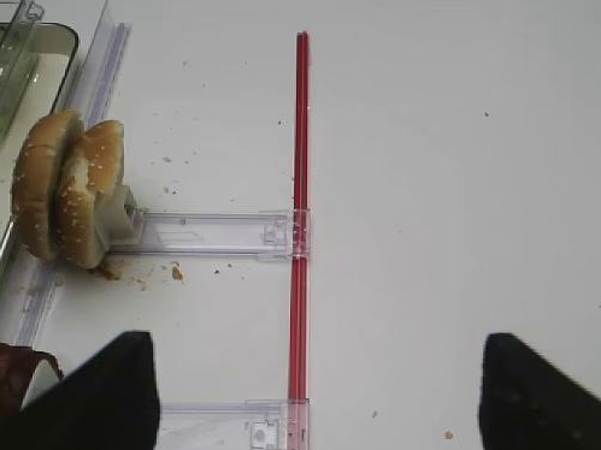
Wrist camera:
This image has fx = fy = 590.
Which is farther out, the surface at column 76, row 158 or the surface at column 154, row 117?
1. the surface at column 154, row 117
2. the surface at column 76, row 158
1

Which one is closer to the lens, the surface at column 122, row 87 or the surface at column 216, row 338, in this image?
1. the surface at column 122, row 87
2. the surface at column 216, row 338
2

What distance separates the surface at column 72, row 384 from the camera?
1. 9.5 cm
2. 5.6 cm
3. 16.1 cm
1

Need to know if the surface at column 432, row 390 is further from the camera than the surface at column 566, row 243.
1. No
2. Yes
1

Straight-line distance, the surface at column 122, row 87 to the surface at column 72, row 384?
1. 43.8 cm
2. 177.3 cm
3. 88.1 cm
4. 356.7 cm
1

